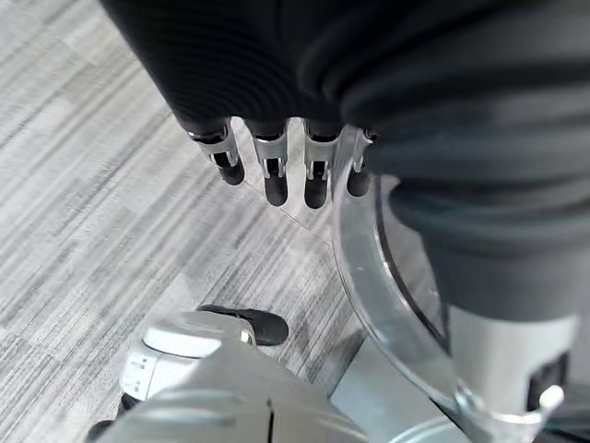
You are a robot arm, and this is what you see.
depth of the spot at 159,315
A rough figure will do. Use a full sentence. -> Seen from the camera, the spot at 159,315 lies at a depth of 49 cm.
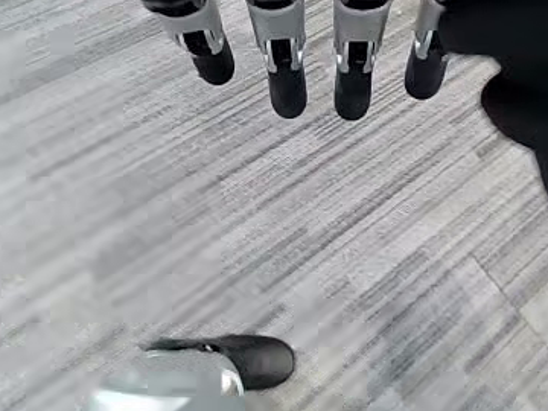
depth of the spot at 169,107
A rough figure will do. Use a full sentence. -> Seen from the camera, the spot at 169,107 lies at a depth of 65 cm.
